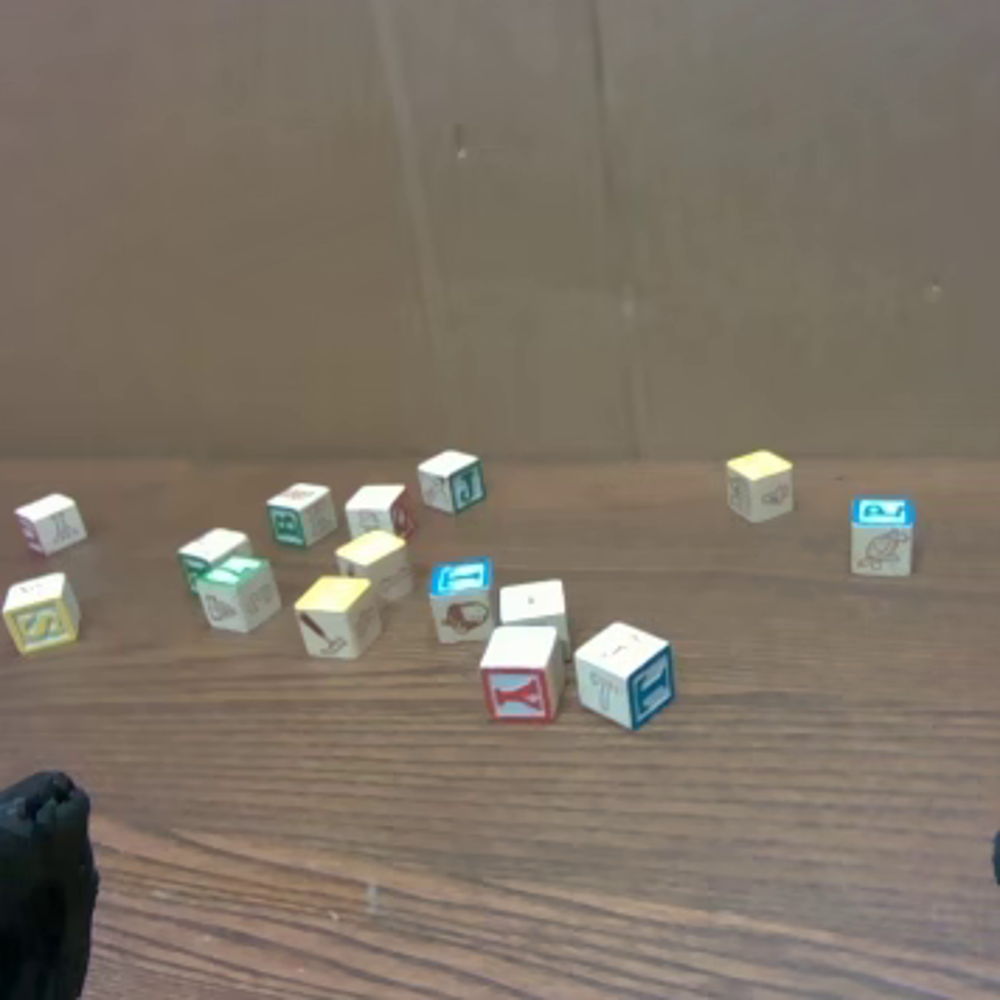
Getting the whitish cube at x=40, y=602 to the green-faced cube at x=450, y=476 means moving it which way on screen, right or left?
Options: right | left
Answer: right
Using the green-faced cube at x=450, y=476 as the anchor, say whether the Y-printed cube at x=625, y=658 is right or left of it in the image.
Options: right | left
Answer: right
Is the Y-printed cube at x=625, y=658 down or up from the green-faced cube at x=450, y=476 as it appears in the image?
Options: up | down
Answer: down
